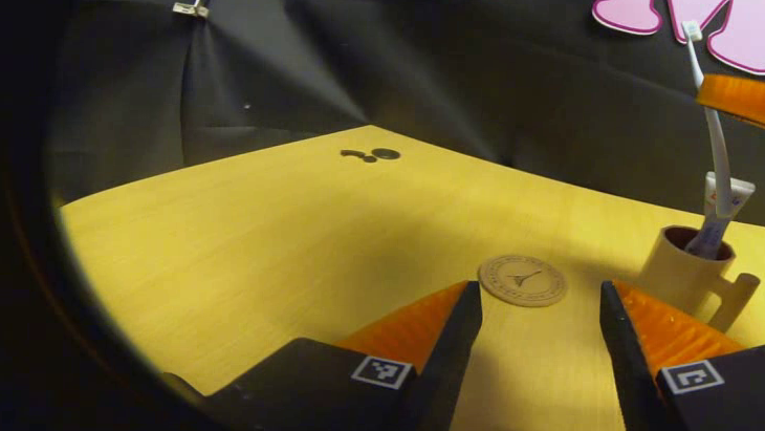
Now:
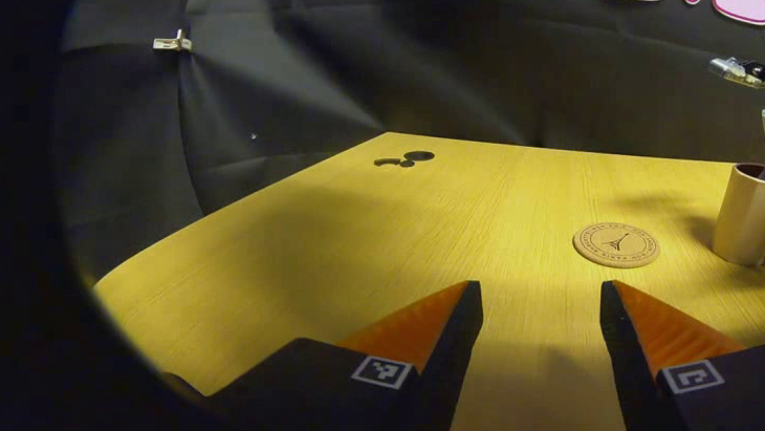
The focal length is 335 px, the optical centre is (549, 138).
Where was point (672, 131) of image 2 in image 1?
[640, 171]
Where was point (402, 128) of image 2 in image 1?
[385, 125]
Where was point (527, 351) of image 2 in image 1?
hidden
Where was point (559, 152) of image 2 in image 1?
[520, 173]
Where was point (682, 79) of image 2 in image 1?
[661, 122]
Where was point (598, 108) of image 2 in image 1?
[567, 136]
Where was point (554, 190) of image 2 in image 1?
[490, 211]
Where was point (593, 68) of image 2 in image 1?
[568, 95]
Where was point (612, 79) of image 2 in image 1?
[586, 109]
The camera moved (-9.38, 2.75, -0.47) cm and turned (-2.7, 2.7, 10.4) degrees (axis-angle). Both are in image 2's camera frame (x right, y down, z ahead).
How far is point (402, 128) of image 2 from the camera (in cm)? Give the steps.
Same point in image 1: (385, 125)
Lens distortion: too large to triangulate
Depth by eye ≈ 66.5 cm
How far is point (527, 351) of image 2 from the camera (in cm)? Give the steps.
Same point in image 1: hidden, so can't triangulate
Depth by eye ≈ 17.9 cm
